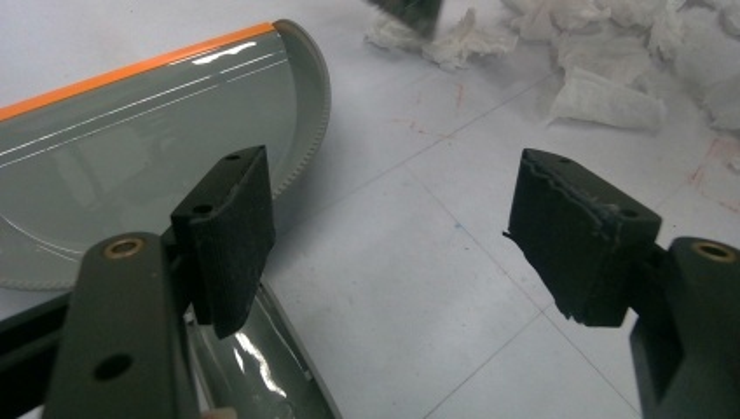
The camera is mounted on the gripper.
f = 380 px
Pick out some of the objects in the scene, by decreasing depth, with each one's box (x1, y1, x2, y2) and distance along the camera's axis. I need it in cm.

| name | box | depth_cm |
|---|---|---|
| crumpled white tissue | [510, 0, 558, 42] | 25.4 |
| crumpled white tissue | [648, 2, 684, 61] | 25.3 |
| crumpled white tissue | [674, 7, 740, 98] | 24.2 |
| crumpled white tissue | [365, 12, 426, 51] | 24.1 |
| crumpled white tissue | [422, 9, 517, 70] | 23.4 |
| crumpled white tissue | [555, 31, 653, 86] | 23.3 |
| crumpled white tissue | [550, 68, 667, 129] | 21.3 |
| gray dustpan | [0, 21, 330, 290] | 18.3 |

